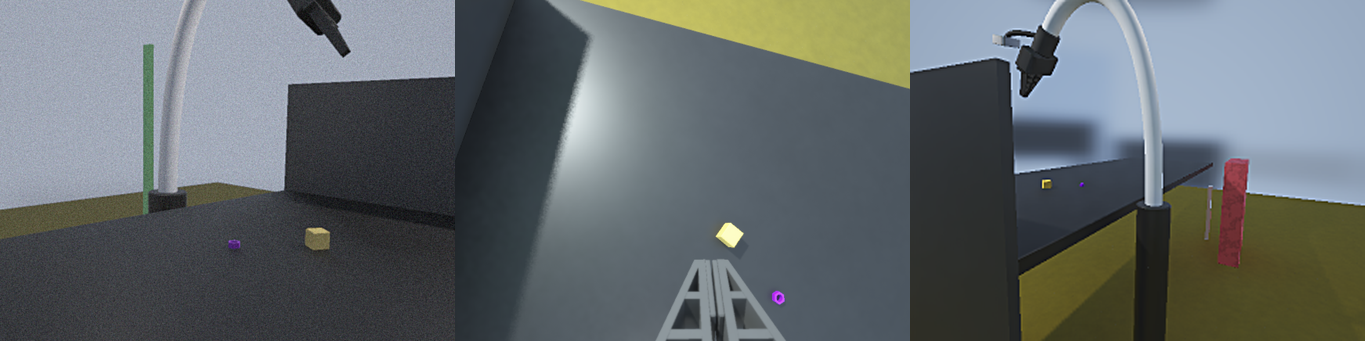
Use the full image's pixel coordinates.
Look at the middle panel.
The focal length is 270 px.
lens-to-nut at pixel [780, 298] distance (millimetres) = 427
measured depth of the block at pixel [729, 234] (millimetres) = 412
pixel [604, 269] observed depth (millimetres) = 393
measured depth of pixel [697, 123] (millimetres) = 475
camera depth of pixel [671, 41] (millimetres) = 504
pixel [798, 73] distance to camera (millimetres) = 545
